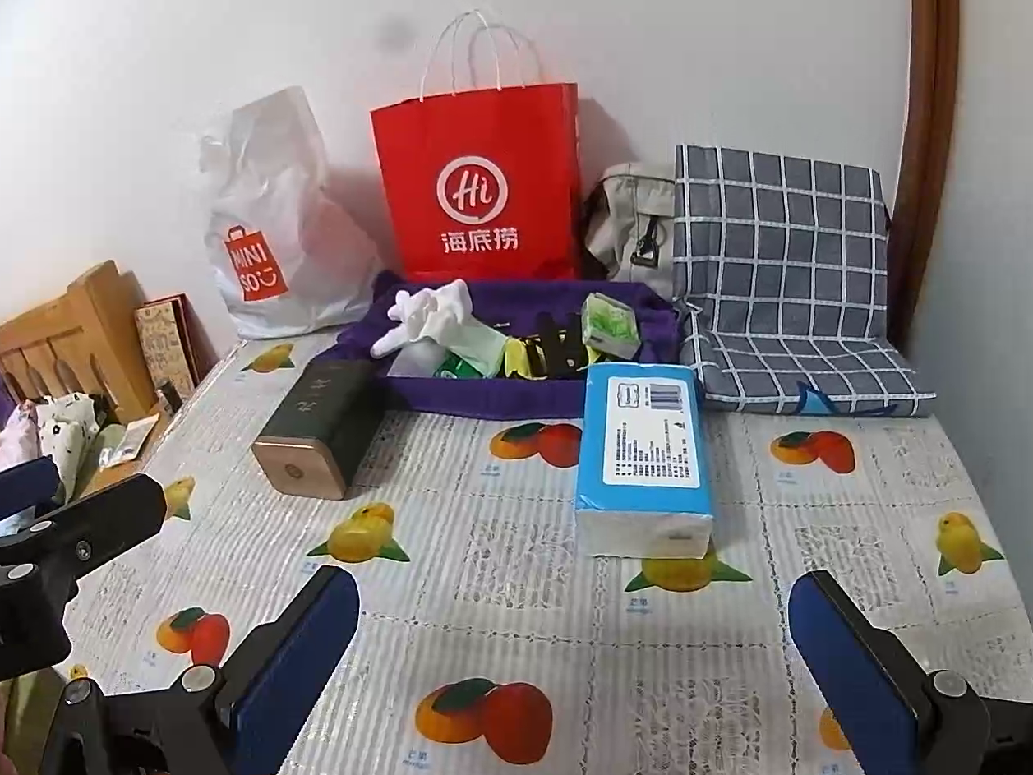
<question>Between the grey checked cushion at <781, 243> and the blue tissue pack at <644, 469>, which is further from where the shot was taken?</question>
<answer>The grey checked cushion.</answer>
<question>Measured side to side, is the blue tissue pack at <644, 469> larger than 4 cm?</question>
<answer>Yep.</answer>
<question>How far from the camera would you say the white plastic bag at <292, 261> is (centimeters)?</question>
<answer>~51.8 cm.</answer>
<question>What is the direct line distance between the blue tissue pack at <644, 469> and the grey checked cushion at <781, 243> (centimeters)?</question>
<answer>~34.0 cm.</answer>
